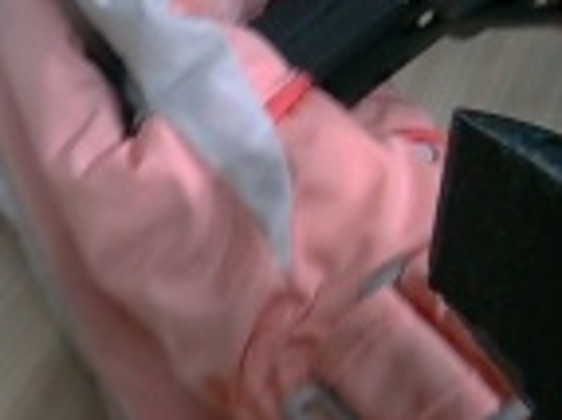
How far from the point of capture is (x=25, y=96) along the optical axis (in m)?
0.15

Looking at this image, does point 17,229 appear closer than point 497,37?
Yes

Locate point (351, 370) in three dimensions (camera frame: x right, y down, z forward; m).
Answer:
(0.010, 0.024, 0.140)

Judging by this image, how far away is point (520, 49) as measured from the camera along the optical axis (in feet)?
0.97

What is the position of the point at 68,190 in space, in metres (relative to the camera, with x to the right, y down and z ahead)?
(-0.037, -0.003, 0.145)

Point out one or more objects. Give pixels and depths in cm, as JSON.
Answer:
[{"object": "glove", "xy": [170, 166], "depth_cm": 14.0}]

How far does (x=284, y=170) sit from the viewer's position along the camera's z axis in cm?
13.9

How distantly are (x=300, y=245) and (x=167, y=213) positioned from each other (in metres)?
0.02

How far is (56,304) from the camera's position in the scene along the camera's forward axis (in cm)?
18.6

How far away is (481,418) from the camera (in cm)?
13.4

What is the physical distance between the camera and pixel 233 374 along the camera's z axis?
0.15 meters

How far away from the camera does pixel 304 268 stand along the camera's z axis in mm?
142

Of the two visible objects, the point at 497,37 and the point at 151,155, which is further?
the point at 497,37

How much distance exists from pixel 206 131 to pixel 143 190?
14 millimetres

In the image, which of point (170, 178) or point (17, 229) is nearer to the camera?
point (170, 178)

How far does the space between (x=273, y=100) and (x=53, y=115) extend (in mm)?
39

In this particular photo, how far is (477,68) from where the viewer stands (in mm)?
282
